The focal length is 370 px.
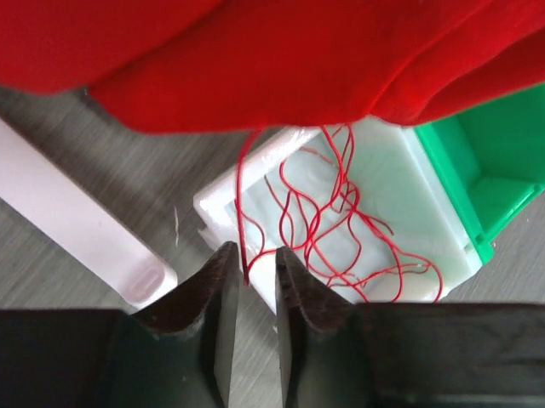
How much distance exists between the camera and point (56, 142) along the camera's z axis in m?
0.20

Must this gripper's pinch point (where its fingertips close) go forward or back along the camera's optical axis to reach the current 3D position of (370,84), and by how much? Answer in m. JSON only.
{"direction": "back", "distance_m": 0.064}

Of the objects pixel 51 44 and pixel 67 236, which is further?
pixel 67 236

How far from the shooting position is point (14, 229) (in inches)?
7.76

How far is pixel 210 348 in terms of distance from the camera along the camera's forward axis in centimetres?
7.4

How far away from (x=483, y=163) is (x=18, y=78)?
13.39 inches

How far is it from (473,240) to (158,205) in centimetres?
19.4

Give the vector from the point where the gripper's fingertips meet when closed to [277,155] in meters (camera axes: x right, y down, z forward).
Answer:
(0.009, -0.041, 0.023)

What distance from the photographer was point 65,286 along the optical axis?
20.9 centimetres

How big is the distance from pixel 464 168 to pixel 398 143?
15.6 cm

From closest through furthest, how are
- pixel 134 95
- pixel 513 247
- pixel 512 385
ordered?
1. pixel 512 385
2. pixel 134 95
3. pixel 513 247

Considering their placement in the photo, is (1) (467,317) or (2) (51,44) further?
(2) (51,44)

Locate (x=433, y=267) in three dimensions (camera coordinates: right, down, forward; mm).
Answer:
(110, 44, 255)

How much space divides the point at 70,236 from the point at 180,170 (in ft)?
0.24

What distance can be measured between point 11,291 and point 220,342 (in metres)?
0.17

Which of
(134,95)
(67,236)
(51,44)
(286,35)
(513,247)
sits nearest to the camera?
(286,35)

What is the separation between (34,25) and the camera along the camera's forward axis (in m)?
0.10

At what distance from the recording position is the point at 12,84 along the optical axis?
148 millimetres

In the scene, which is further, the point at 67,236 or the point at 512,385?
the point at 67,236

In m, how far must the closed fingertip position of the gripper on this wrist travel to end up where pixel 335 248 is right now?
0.14

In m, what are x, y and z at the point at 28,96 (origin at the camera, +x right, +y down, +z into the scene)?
(-0.133, -0.059, 0.195)

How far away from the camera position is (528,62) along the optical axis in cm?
10.4

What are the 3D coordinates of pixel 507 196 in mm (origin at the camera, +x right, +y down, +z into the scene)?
(189, -6, 301)

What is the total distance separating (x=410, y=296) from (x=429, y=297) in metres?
0.01

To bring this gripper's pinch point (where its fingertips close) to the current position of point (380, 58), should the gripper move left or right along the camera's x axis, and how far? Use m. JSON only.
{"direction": "right", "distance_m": 0.029}

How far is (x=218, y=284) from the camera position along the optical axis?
0.323ft

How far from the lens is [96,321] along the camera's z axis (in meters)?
0.03
